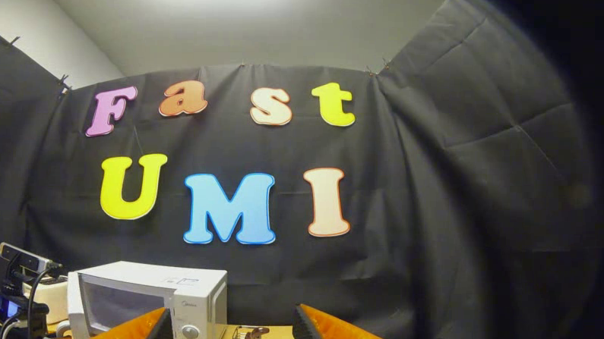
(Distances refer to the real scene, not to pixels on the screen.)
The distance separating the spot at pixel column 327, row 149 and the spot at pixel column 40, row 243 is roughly 1454 mm.
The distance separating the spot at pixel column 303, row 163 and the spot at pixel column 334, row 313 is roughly 678 mm.
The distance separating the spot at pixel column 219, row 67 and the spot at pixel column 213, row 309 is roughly 1223 mm.
